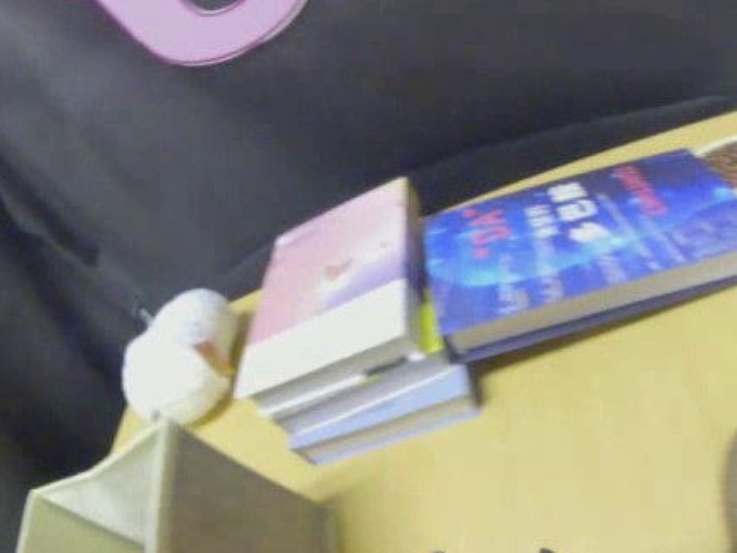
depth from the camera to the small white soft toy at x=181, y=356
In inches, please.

Roughly 24.0 inches from the viewpoint.

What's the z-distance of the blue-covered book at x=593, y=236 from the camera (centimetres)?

That's 43.3 centimetres.

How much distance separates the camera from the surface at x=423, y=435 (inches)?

It's 17.5 inches away.

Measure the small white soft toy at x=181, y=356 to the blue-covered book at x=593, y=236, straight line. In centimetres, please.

Around 45.3 centimetres, point to point.

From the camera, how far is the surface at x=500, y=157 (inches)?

It's about 30.6 inches away.

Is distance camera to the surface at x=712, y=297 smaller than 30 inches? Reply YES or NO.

YES

